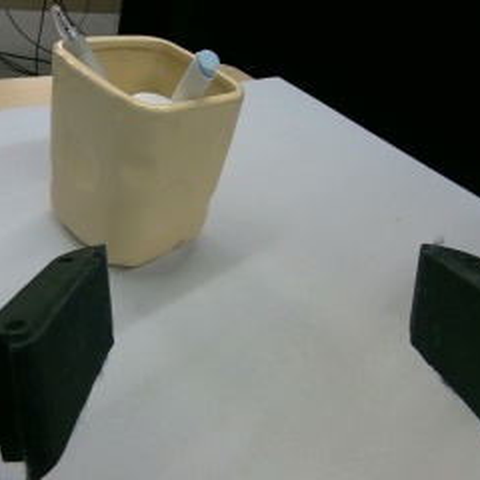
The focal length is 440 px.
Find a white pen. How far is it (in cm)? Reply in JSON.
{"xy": [77, 45], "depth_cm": 21.7}
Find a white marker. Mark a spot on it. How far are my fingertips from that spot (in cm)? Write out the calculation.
Where the fingertips would meet: pixel (264, 269), depth ≈ 11.4 cm
White marker: pixel (201, 75), depth ≈ 20.0 cm
Ahead = object depth − fingertip depth = 20.0 − 11.4 = 8.6 cm
Right of the fingertips ≈ -2.2 cm
Down from the fingertips ≈ -8.4 cm
Distance = √(ahead² + right² + down²) = √(8.6² + (-2.2)² + (-8.4)²) = 12.2 cm
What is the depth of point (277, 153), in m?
0.447
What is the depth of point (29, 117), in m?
0.370
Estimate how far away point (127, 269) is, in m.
0.271
